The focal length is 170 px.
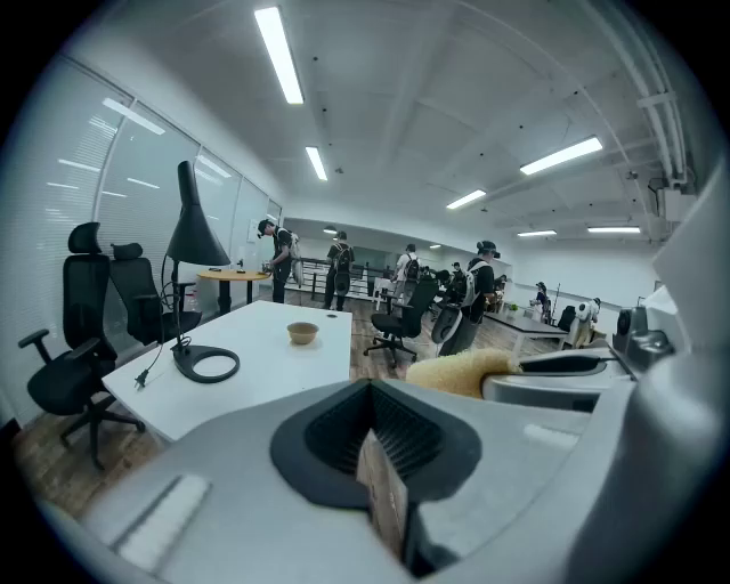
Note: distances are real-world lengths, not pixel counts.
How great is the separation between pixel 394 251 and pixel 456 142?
3.186 meters

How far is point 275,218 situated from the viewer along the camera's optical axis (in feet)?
12.785

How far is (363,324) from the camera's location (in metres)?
3.013

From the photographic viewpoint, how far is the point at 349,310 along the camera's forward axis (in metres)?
3.691

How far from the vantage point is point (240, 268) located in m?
2.146

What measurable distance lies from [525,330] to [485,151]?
3160mm

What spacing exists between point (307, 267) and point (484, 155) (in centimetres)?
488.4

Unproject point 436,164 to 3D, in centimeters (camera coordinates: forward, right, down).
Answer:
(304.7, 148.3, -275.9)

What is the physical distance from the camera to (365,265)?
5031mm

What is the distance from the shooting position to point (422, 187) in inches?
155.39

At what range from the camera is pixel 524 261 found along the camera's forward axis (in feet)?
15.448

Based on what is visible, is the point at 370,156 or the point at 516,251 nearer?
the point at 370,156

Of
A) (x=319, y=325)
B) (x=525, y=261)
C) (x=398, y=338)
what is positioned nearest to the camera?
(x=319, y=325)

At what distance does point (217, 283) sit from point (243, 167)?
1990 millimetres

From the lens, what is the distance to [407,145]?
8.797ft

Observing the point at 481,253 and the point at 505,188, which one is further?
the point at 505,188

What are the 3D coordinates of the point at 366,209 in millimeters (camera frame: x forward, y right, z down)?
(4397, -8, -2282)
